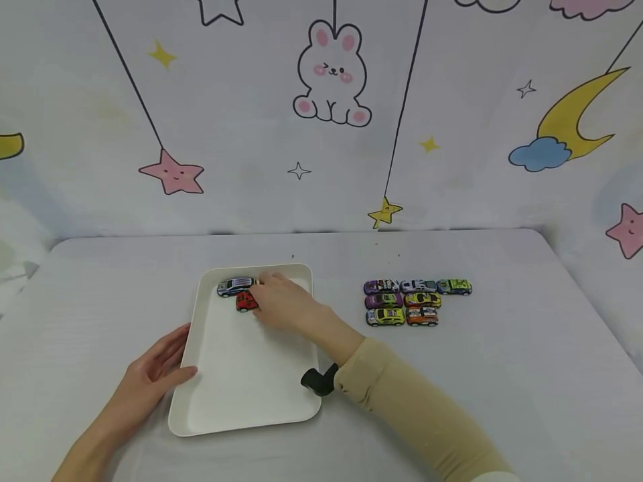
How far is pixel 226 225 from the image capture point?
0.66 meters

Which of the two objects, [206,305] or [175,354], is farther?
[206,305]

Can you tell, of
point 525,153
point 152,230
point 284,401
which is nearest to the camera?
point 284,401

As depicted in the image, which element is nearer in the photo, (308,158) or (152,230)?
(308,158)

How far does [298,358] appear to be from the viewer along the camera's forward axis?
1.594 feet

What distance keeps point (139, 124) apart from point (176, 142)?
53 millimetres

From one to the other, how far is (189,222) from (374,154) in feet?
1.26

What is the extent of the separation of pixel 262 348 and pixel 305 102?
415 mm

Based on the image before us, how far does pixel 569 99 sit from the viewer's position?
440 mm

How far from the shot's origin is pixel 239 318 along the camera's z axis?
20.99 inches

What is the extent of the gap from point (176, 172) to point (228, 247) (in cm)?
19.1

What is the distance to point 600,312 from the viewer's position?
519 millimetres

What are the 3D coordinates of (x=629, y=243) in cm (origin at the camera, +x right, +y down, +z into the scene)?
(50.9, 0.4, 47.4)

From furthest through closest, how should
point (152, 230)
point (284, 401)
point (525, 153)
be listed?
point (152, 230)
point (525, 153)
point (284, 401)

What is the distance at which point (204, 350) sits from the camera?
0.49m

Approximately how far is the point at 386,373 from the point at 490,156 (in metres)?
0.45

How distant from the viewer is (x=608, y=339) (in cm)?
49.6

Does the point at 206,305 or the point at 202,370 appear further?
the point at 206,305

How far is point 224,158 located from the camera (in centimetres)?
53.4

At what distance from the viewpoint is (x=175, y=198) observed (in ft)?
1.97

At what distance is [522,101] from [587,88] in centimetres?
9.0

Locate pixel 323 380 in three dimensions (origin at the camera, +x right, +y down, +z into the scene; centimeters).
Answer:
(0.3, 19.4, 39.6)

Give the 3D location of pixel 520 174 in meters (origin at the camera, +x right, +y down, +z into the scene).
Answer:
(0.380, -0.140, 0.567)
